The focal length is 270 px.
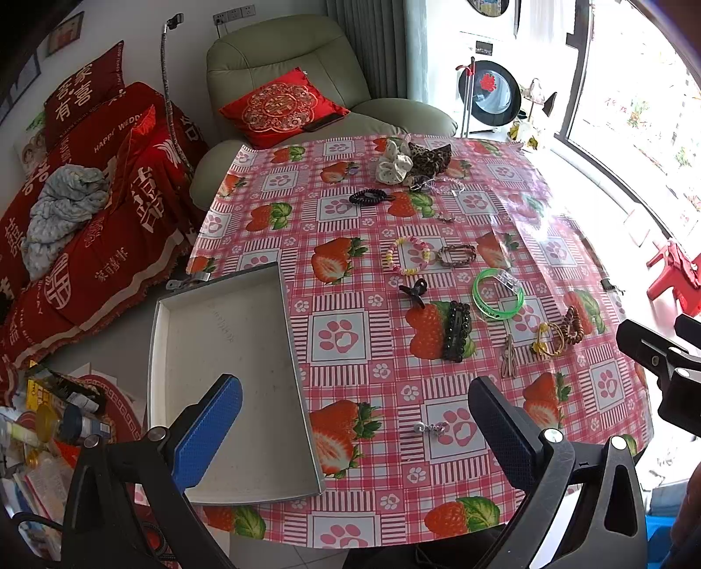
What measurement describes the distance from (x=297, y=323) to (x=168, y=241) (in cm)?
91.8

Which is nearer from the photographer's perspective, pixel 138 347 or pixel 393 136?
pixel 393 136

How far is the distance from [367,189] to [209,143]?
4.863ft

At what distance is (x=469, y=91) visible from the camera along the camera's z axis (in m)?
1.006

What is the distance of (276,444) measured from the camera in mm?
261

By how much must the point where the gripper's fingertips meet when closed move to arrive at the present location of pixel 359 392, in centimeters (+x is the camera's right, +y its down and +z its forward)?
(0.6, 7.0, 16.1)

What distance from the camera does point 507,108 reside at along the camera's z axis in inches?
48.12

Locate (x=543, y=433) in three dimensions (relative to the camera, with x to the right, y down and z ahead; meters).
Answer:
(0.061, 0.043, 0.063)

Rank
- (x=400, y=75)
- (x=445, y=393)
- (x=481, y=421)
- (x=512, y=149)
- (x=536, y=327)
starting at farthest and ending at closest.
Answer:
(x=400, y=75), (x=512, y=149), (x=536, y=327), (x=445, y=393), (x=481, y=421)

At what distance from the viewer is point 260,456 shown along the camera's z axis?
253 millimetres

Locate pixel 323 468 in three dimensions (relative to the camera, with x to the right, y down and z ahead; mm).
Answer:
(-33, 182, 249)

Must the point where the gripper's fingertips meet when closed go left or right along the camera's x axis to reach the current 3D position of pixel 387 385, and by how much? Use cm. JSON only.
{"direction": "right", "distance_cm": 3.8}

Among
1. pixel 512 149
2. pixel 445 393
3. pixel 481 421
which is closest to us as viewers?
pixel 481 421

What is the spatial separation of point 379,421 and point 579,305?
0.355 meters

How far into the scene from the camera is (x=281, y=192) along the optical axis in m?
0.508

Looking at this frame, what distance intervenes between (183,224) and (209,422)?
106.8 cm

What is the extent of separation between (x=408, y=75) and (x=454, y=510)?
143.6 cm

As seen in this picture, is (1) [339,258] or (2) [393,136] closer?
(1) [339,258]

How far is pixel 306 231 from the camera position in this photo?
434mm

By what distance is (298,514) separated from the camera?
0.218 m

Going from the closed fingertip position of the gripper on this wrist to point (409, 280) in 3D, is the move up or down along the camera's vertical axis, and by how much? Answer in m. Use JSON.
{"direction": "up", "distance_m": 0.060}

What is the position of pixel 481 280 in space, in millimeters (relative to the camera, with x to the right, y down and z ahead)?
(183, -26, 357)

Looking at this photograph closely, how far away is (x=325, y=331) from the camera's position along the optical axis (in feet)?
1.100

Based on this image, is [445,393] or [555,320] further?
[555,320]

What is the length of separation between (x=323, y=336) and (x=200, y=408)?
250 millimetres

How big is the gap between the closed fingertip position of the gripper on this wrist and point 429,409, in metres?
0.188

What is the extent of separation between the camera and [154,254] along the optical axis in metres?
0.892
